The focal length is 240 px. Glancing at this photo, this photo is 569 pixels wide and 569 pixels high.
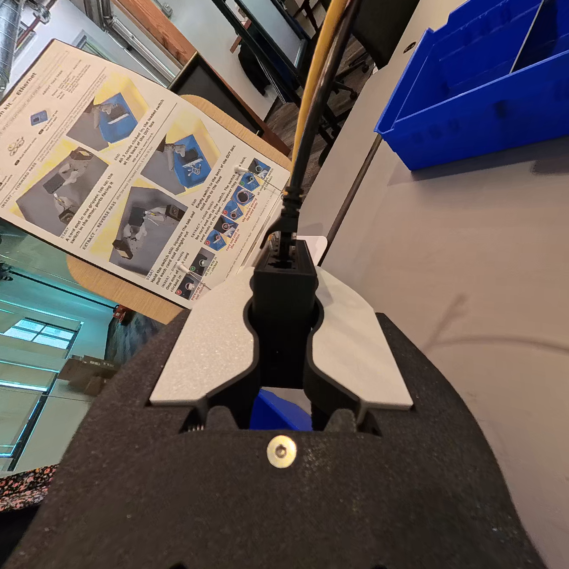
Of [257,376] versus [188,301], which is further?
[188,301]

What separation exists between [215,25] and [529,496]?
20.109 ft

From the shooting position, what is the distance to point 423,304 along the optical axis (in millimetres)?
296

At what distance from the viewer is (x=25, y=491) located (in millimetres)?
440

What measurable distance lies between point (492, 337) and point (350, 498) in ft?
0.89

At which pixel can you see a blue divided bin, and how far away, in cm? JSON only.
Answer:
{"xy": [480, 101], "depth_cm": 26.8}

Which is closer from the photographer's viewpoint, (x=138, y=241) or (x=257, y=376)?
(x=257, y=376)

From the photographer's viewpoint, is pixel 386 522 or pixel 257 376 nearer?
pixel 386 522

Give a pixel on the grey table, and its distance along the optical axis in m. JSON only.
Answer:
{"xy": [446, 277], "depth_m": 0.292}

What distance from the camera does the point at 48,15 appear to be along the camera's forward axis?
8.304 ft

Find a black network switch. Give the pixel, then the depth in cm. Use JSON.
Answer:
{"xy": [284, 292], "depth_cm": 8.9}

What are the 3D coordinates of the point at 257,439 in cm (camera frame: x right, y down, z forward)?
(-0.6, 3.3, 5.1)

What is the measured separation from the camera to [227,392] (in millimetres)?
67

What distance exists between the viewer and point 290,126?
3.50 metres

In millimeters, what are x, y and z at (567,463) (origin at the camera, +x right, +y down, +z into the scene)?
(205, 129, 173)

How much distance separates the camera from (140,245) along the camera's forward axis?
1.149 feet

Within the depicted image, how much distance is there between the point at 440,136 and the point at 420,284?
0.681 ft

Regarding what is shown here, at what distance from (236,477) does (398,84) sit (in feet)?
1.70

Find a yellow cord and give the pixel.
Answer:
(311, 80)

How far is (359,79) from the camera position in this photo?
2463 millimetres

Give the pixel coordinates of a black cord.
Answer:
(291, 209)

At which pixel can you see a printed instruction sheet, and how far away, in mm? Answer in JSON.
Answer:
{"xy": [123, 172], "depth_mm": 349}

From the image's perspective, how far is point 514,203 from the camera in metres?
0.28
